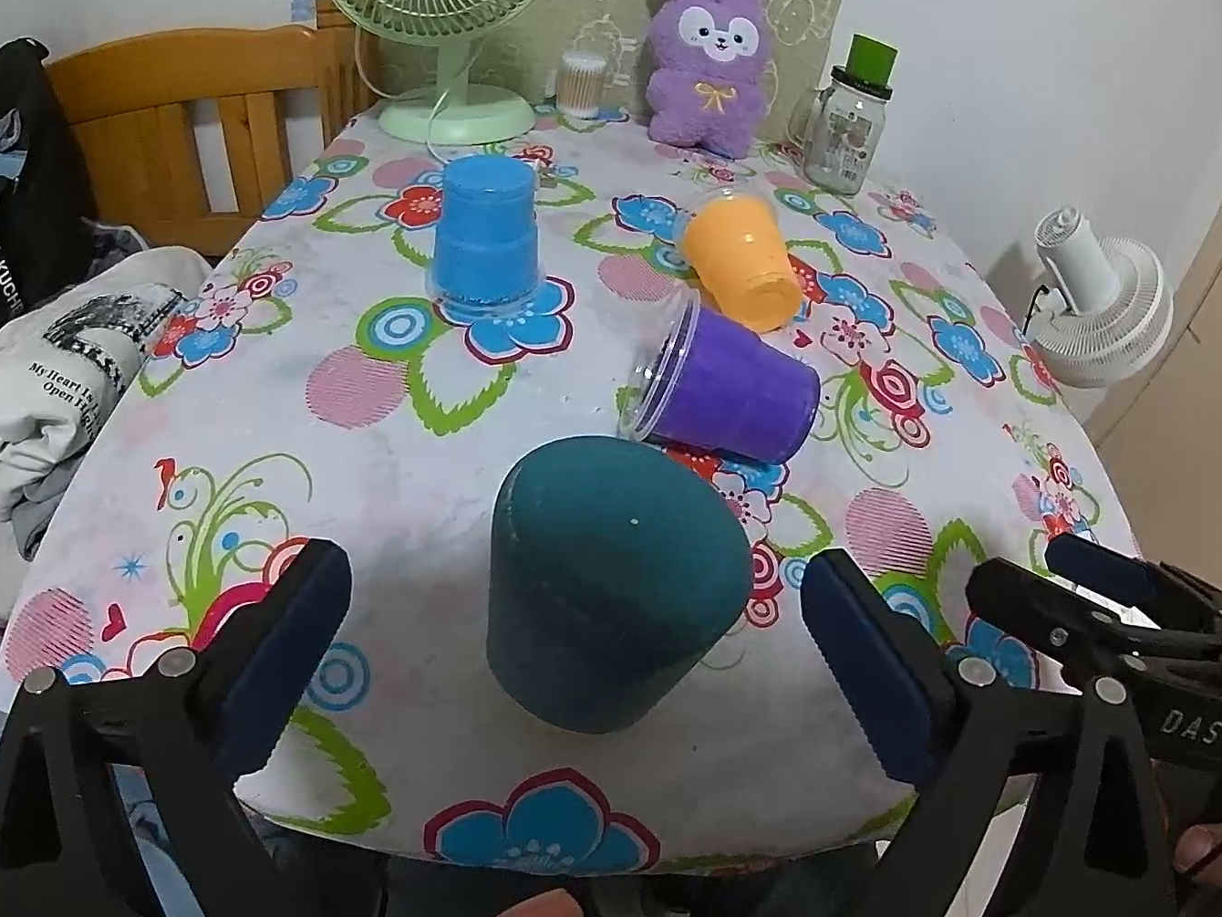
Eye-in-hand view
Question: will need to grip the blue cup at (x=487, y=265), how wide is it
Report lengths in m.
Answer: About 0.060 m

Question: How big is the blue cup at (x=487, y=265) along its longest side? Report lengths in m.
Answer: About 0.094 m

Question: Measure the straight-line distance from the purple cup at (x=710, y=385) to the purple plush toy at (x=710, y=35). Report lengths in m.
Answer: About 0.481 m

